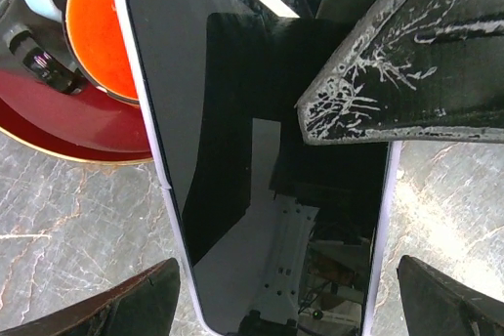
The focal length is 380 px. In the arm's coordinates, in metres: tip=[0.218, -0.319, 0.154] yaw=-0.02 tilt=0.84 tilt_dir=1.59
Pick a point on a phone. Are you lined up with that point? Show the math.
Phone: at (279, 218)
Where the gripper would land if lowered vertically: (288, 267)
Gap right in the picture ≈ -0.001 m
Gap up in the picture ≈ 0.020 m
Picture right, in the arm's axes = (cos(yaw), sin(yaw)) = (cos(-0.02), sin(-0.02)) = (1.000, -0.020)
Picture up, in the arm's axes = (-sin(yaw), cos(yaw)) = (0.020, 1.000)
Move = gap right × picture right + gap up × picture up = -0.001 × (1.000, -0.020) + 0.020 × (0.020, 1.000) = (-0.001, 0.020) m
Target = tip + move = (0.218, -0.319) + (-0.001, 0.020) = (0.217, -0.299) m
Length of the move = √((-0.001)² + 0.020²) = 0.02002 m
Lined up (within 0.02 m)? 0.02002 ≥ 0.02, so no
